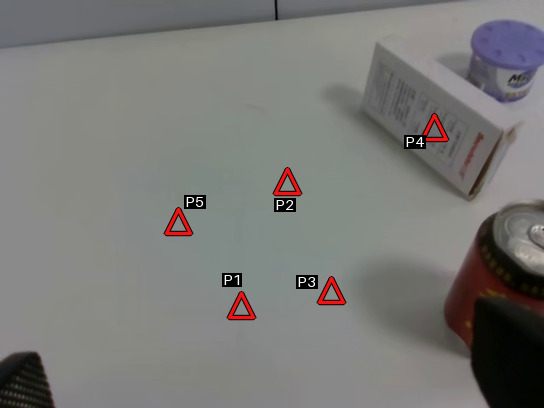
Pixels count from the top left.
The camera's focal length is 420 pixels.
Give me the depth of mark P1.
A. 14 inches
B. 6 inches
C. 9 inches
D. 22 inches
A
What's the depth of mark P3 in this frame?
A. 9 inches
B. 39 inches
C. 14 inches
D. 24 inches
C
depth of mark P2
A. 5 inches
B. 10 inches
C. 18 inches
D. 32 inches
C
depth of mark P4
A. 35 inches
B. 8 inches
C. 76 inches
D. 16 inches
D
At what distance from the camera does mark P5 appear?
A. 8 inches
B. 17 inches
B
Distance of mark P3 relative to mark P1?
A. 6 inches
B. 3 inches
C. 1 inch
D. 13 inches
B
